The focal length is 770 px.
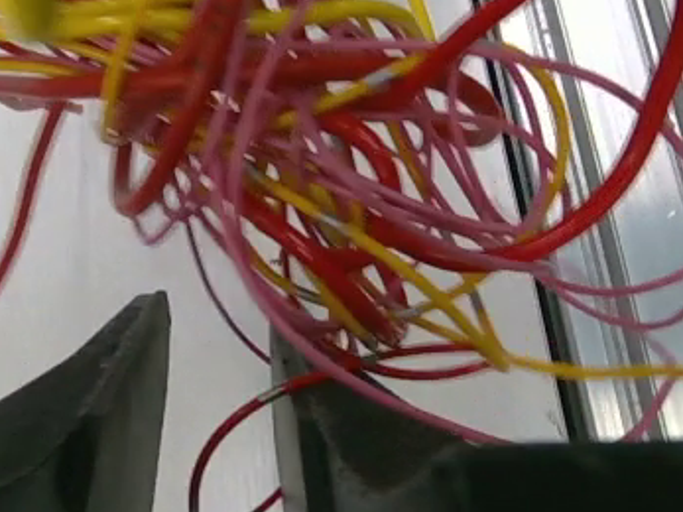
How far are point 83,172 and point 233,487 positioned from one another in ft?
0.378

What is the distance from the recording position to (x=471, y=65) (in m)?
0.245

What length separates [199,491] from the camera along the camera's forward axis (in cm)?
23.5

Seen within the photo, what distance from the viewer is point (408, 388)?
0.768 ft

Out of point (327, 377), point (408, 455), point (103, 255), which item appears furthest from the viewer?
point (103, 255)

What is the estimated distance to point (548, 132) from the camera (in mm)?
240

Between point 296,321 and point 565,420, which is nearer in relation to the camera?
point 296,321

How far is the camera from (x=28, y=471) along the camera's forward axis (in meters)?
0.065

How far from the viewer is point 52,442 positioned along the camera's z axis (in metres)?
0.077

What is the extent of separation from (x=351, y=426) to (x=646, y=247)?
6.73 inches

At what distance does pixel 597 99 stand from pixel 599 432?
97 mm

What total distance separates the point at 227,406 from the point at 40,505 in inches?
7.04

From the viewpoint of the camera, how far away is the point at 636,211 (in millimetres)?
233

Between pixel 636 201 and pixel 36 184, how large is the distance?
0.191 meters

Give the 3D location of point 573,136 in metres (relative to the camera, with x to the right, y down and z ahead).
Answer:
(0.069, -0.036, 0.238)

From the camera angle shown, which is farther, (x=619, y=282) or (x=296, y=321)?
(x=619, y=282)

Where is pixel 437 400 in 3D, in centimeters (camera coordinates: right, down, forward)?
(2.8, 4.2, 23.2)

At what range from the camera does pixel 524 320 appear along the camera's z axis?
233 millimetres

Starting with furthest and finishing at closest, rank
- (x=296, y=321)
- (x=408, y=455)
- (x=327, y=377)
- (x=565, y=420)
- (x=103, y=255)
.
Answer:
1. (x=103, y=255)
2. (x=565, y=420)
3. (x=296, y=321)
4. (x=327, y=377)
5. (x=408, y=455)

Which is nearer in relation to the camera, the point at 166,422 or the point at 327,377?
the point at 327,377

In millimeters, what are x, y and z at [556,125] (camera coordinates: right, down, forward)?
(63, -39, 235)

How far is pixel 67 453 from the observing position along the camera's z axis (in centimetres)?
7.5
